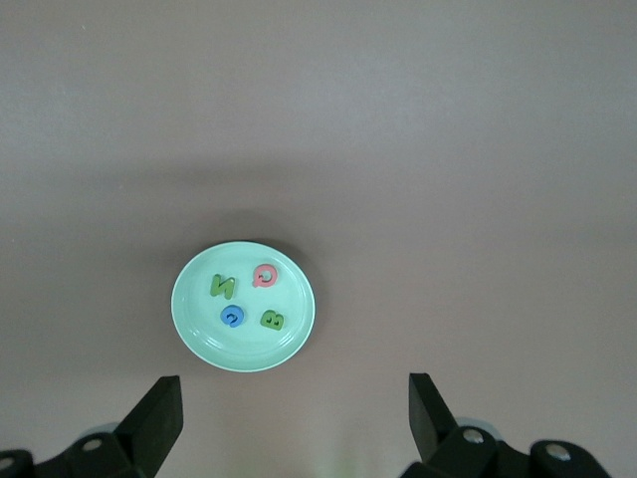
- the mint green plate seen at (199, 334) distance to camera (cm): 55.7
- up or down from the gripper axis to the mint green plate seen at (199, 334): down
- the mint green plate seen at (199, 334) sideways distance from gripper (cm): left 16.1
